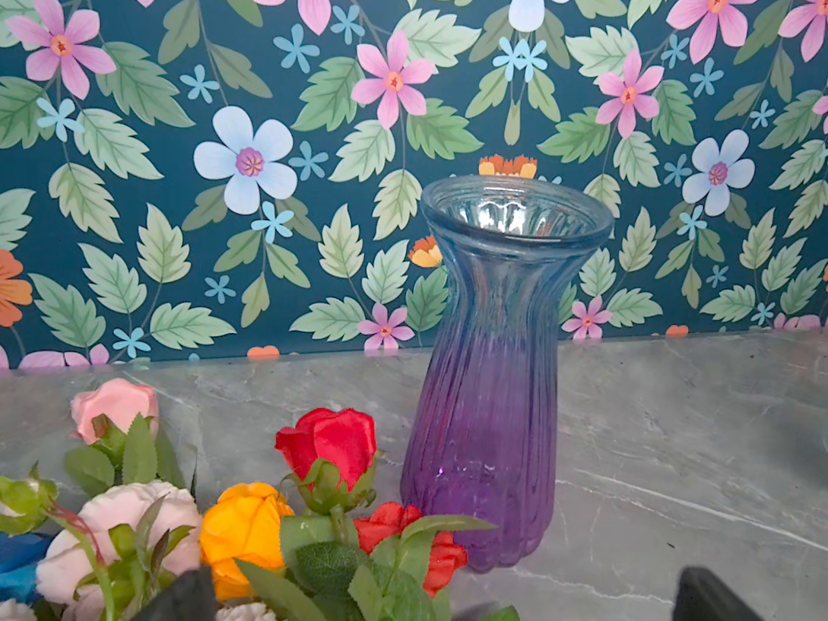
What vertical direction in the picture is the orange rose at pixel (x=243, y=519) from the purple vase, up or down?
Down.
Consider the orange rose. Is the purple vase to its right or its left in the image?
Right.
